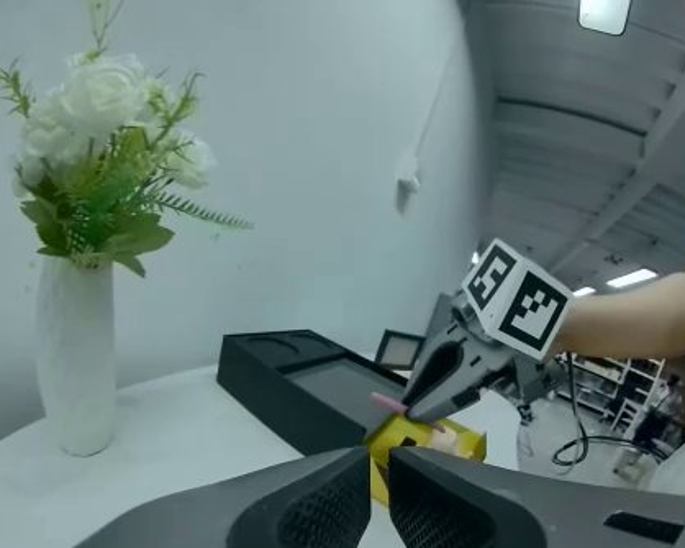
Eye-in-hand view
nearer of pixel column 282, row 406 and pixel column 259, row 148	pixel column 282, row 406
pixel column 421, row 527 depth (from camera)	0.059 m
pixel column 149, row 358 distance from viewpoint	0.317 m
